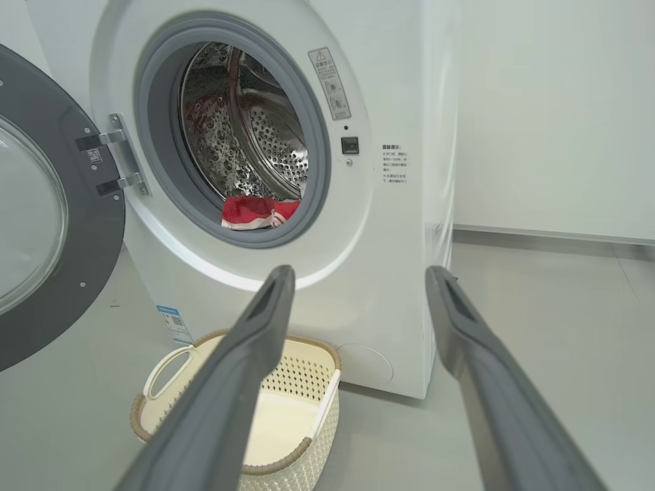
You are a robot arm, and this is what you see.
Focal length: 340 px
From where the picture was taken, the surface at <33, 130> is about 0.453 m away.
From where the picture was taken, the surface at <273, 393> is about 0.607 m away.
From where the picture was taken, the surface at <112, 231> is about 0.543 m away.
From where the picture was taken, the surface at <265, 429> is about 0.543 m away.
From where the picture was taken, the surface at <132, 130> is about 0.530 m away.
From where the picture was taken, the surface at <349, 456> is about 0.487 m away.
